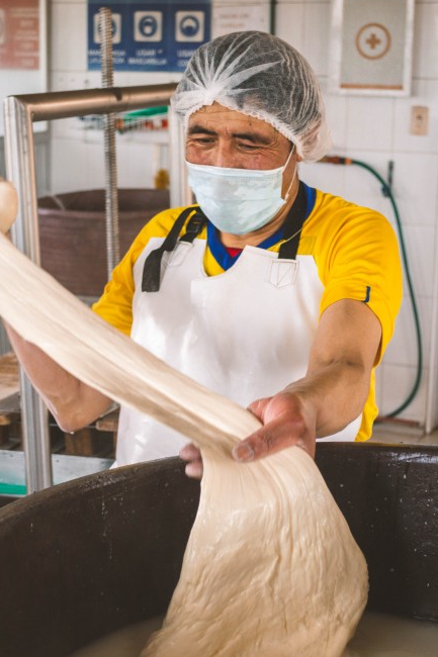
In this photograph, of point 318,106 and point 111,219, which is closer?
point 318,106

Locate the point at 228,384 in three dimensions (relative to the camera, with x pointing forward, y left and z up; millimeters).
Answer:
(1763, -16, -101)

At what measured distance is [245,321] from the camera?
1745 mm

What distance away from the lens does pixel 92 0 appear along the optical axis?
444 cm

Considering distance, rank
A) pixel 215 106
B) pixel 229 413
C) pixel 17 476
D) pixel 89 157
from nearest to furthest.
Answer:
1. pixel 229 413
2. pixel 215 106
3. pixel 17 476
4. pixel 89 157

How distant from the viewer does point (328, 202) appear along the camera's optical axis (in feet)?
5.73

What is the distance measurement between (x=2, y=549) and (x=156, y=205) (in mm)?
2818

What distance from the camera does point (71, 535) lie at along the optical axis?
1230 mm

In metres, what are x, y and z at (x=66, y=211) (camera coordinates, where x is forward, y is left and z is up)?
(3.24, 0.51, 0.39)

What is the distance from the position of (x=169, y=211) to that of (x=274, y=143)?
0.30 meters

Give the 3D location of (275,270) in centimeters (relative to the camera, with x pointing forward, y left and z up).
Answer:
(171, -10, 10)

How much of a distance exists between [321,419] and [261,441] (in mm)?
209

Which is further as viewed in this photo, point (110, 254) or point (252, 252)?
point (110, 254)

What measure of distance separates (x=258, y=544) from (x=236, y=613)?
9cm

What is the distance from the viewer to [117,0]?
440 cm

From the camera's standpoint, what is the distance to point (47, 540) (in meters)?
1.19

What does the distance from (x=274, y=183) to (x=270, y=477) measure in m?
0.62

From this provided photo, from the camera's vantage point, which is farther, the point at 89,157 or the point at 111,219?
the point at 89,157

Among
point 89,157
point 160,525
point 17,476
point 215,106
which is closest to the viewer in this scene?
point 160,525

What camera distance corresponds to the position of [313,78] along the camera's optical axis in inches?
67.5

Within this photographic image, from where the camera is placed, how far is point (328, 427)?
131 centimetres

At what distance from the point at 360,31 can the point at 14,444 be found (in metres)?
2.42

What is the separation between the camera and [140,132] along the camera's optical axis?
4.51 meters
